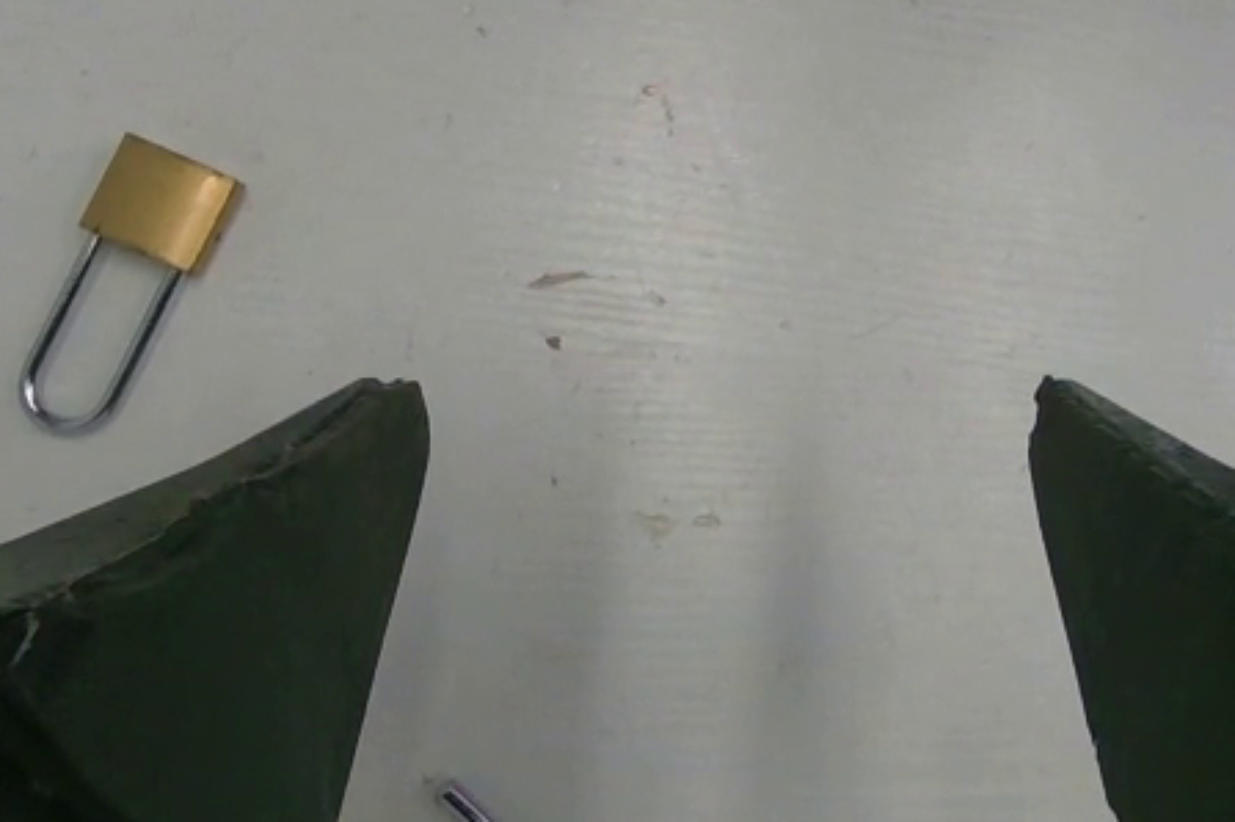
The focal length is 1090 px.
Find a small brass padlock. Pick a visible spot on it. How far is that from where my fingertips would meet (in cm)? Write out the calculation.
Where the fingertips would meet: pixel (721, 407), depth ≈ 14.9 cm
Small brass padlock: pixel (158, 202), depth ≈ 26.2 cm
Forward = object depth - fingertip depth = 26.2 - 14.9 = 11.3 cm
Right of the fingertips ≈ -13.7 cm
Down from the fingertips ≈ -3.6 cm
Distance = √(forward² + right² + down²) = √(11.3² + (-13.7)² + (-3.6)²) = 18.1 cm
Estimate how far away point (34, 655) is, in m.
0.068
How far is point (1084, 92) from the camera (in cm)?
31.0
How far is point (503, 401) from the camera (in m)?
0.276
